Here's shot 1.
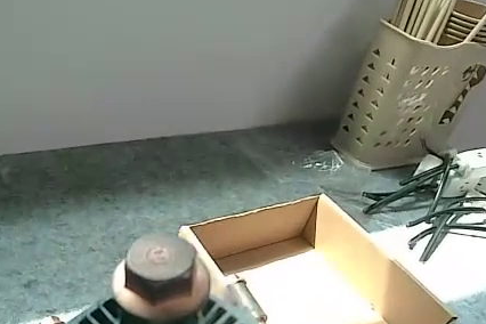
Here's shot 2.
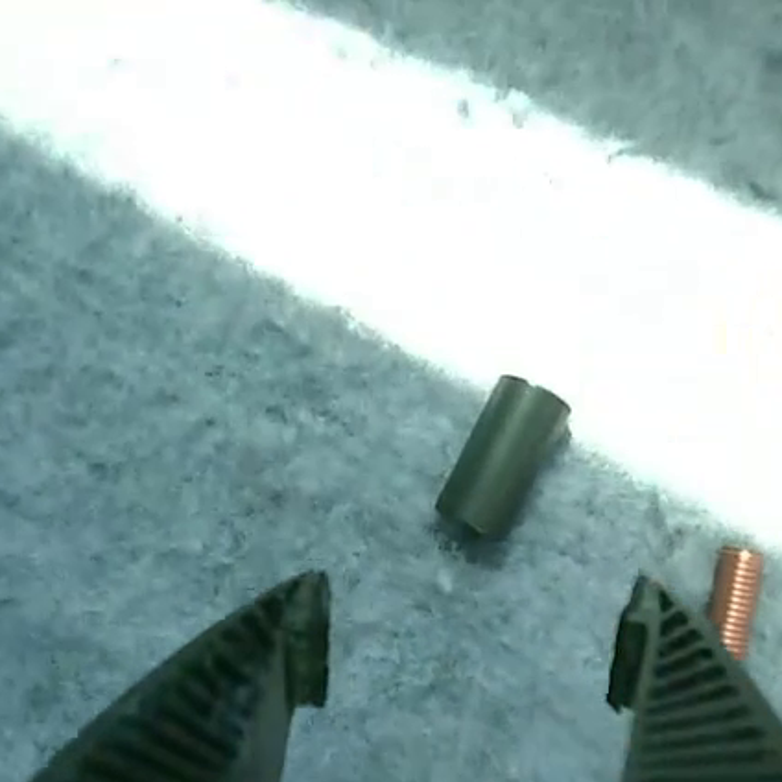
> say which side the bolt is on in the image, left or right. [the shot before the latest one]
left
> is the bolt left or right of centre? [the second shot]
right
